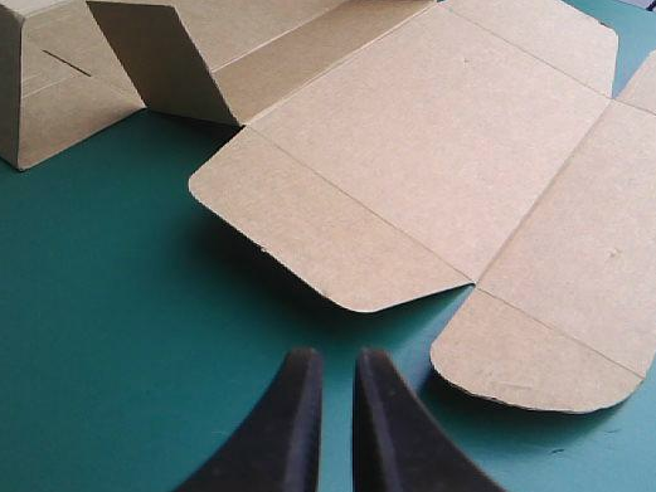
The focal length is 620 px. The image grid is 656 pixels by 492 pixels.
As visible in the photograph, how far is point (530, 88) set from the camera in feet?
1.379

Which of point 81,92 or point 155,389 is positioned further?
point 81,92

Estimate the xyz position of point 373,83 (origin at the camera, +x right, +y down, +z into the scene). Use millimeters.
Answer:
(28, -102, 388)

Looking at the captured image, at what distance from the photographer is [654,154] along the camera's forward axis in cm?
40.1

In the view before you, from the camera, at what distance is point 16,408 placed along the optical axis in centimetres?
25.3

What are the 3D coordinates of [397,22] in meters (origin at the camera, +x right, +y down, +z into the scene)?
(0.050, -0.162, 0.447)

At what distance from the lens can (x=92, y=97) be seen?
0.391 m

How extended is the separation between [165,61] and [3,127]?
3.97 inches

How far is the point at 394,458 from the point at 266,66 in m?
0.364

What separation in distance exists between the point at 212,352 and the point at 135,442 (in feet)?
0.151

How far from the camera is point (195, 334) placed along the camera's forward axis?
275 mm

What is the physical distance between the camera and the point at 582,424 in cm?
26.6

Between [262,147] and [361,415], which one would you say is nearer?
[361,415]

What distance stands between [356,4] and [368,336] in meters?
0.312

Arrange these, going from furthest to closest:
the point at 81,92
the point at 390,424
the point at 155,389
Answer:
the point at 81,92 > the point at 155,389 > the point at 390,424

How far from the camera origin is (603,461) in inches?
10.08

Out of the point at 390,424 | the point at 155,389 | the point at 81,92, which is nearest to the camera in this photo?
the point at 390,424

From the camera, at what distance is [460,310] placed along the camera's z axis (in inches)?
11.31

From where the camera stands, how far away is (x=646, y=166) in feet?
1.280

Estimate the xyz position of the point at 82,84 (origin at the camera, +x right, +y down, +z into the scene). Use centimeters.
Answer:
(-15.7, -10.3, 39.9)

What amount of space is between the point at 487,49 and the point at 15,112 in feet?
1.004

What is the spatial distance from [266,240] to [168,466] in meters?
0.098

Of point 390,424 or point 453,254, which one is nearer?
point 390,424
